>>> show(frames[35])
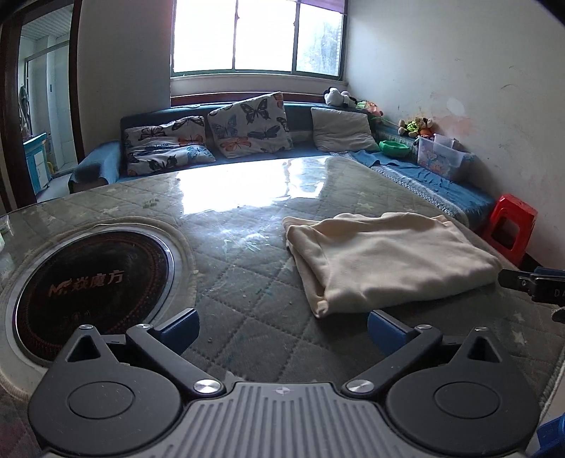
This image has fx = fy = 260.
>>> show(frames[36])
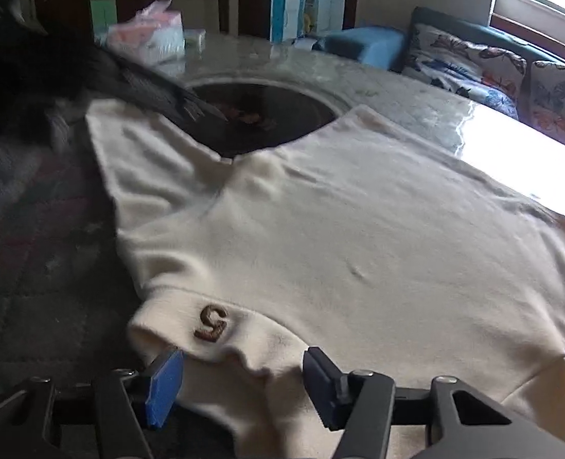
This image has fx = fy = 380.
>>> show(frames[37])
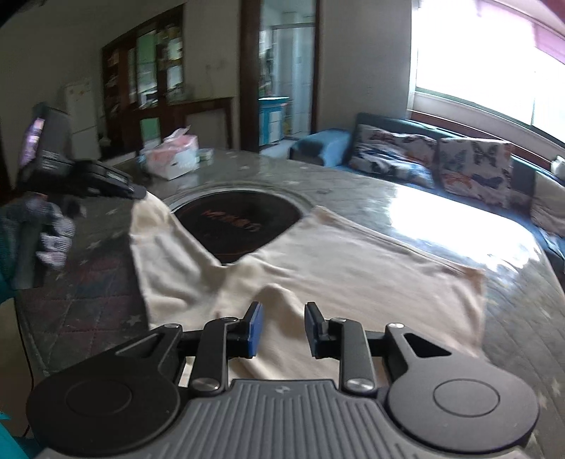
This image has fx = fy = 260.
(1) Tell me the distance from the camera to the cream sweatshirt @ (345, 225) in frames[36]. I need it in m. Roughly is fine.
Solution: 0.26
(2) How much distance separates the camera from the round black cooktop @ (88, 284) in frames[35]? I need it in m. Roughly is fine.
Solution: 0.24
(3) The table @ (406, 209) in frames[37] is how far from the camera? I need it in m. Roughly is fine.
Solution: 0.46
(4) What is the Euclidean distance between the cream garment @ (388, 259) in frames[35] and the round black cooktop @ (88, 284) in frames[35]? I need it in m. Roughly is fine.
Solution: 0.35
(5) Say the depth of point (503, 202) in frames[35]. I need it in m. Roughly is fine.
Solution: 1.14
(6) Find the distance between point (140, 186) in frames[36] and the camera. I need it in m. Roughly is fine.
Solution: 0.28
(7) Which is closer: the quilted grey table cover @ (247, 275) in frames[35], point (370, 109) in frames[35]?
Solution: quilted grey table cover @ (247, 275) in frames[35]
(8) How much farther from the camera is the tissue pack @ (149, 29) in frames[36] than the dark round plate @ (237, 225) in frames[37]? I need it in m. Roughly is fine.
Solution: 0.14
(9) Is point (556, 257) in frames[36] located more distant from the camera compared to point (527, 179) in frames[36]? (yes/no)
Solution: no
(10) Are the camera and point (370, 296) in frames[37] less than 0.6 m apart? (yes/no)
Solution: yes
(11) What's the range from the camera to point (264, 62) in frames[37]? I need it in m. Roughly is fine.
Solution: 3.11
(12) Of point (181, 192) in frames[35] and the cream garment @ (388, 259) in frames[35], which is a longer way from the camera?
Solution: point (181, 192) in frames[35]
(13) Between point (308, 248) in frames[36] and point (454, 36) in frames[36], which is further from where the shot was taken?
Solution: point (454, 36) in frames[36]
